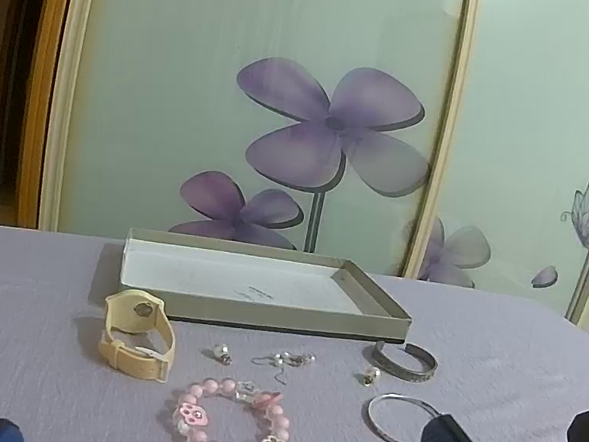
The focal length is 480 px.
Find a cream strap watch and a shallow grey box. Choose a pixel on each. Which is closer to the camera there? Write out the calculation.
Cream strap watch: pixel (134, 312), depth ≈ 37.5 cm
Shallow grey box: pixel (208, 280), depth ≈ 52.9 cm
Compare the depths: 37.5 < 52.9
Closer to the camera: cream strap watch
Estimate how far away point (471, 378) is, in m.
0.43
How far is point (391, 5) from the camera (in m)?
0.83
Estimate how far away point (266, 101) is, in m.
0.89
